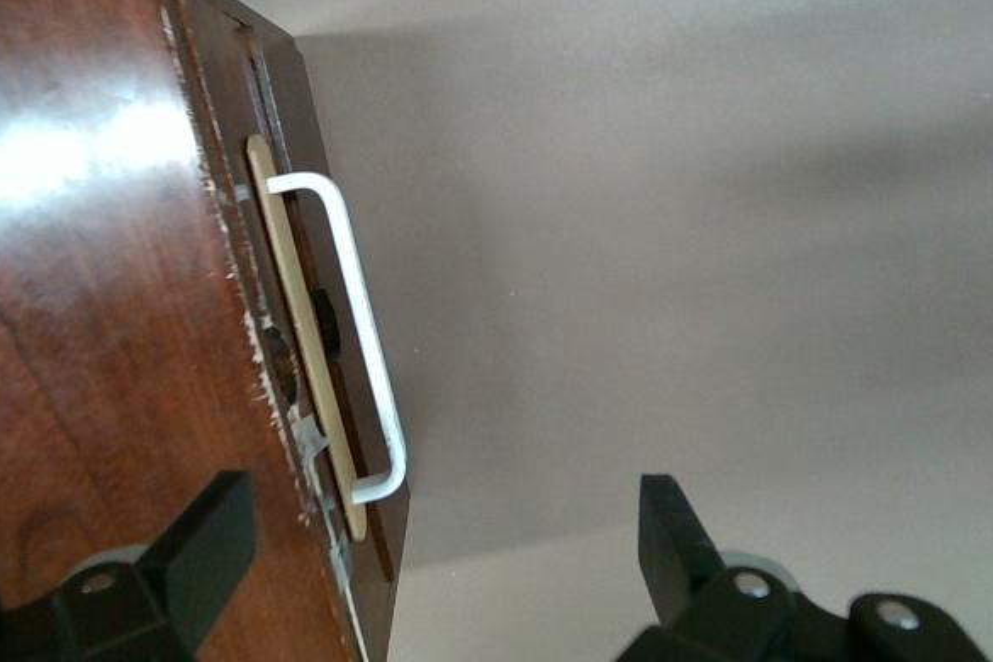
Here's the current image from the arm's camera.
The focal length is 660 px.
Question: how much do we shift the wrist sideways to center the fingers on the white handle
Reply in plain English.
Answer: The left/right gap between the gripper fingers and the white handle measures 47 millimetres left.

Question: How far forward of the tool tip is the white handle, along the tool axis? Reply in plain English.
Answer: The fingertips would draw even with the white handle after a forward move of 160 millimetres.

